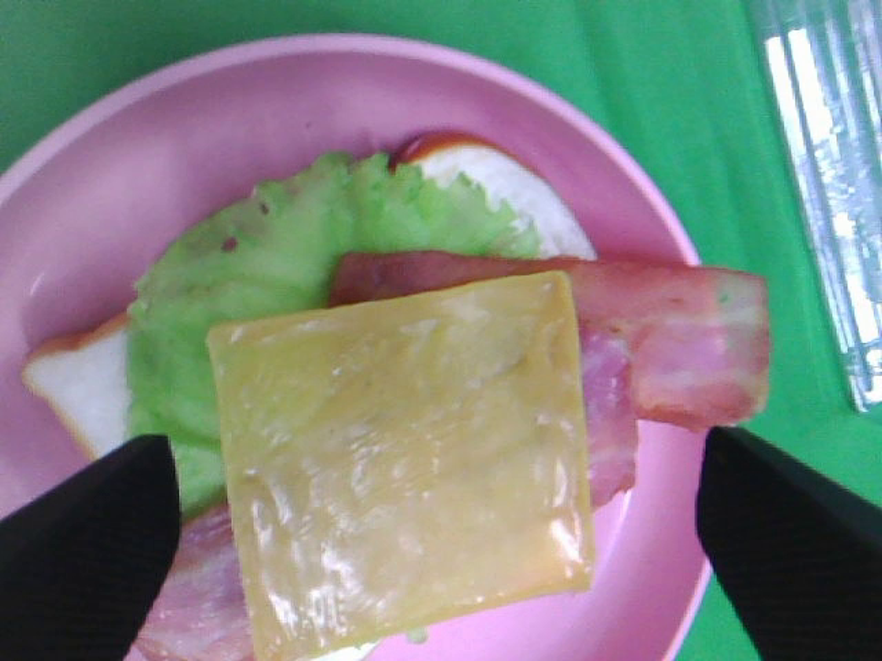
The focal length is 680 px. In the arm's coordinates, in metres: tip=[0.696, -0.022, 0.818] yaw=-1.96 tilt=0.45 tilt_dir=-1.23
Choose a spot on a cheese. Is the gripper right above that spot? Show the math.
Cheese: pixel (403, 434)
Spot straight below the gripper: (372, 421)
Error right in the picture ~ 0.007 m
Error up in the picture ~ -0.004 m
Picture right, in the arm's axes = (cos(yaw), sin(yaw)) = (cos(-1.96), sin(-1.96)) = (-0.379, -0.925)
Picture up, in the arm's axes = (-sin(yaw), cos(yaw)) = (0.925, -0.379)
Move = error right * picture right + error up * picture up = 0.007 * (-0.379, -0.925) + (-0.004) * (0.925, -0.379) = (-0.006, -0.005) m
New position = tip + move = (0.696, -0.022) + (-0.006, -0.005) = (0.690, -0.027) m
Length of the move = sqrt((-0.006)**2 + (-0.005)**2) = 0.008 m
Lined up (within 0.02 m)? 0.008 < 0.02, so yes
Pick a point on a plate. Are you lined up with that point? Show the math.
Plate: pixel (179, 143)
Spot straight below the gripper: (372, 421)
Error right in the picture ~ -0.042 m
Error up in the picture ~ 0.064 m
Picture right, in the arm's axes = (cos(yaw), sin(yaw)) = (cos(-1.96), sin(-1.96)) = (-0.379, -0.925)
Picture up, in the arm's axes = (-sin(yaw), cos(yaw)) = (0.925, -0.379)
Move = error right * picture right + error up * picture up = -0.042 * (-0.379, -0.925) + 0.064 * (0.925, -0.379) = (0.075, 0.015) m
New position = tip + move = (0.696, -0.022) + (0.075, 0.015) = (0.771, -0.007) m
Length of the move = sqrt(0.075**2 + 0.015**2) = 0.076 m
Lined up (within 0.02 m)? 0.076 >= 0.02, so no
